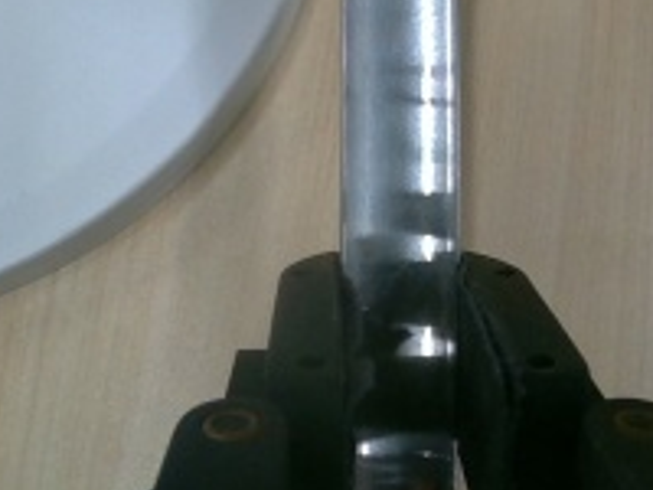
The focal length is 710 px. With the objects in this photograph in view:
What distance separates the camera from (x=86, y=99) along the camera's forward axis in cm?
14.4

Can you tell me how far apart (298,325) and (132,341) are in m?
0.073

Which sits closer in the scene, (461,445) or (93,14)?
(461,445)

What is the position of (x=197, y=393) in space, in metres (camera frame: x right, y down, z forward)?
(-0.026, 0.031, 0.145)

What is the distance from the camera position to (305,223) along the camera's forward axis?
0.496 feet

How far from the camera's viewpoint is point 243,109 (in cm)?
15.4

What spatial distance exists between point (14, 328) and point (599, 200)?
126 mm

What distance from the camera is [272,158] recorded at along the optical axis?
153 mm

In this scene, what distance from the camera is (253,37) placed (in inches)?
5.77

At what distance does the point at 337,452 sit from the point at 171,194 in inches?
3.62

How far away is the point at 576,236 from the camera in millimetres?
151

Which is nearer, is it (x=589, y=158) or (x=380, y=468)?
(x=380, y=468)

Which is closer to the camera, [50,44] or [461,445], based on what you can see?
[461,445]

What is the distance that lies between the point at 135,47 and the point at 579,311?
0.351 feet

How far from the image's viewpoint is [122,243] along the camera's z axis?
0.150m

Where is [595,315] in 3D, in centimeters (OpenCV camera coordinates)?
(5.7, 1.5, 14.8)

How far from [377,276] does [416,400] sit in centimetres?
1.6

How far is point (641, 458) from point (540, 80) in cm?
11.0

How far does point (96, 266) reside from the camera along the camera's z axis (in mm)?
149

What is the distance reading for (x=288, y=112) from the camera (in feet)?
0.509

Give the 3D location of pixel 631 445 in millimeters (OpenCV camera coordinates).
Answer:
(29, 19, 67)
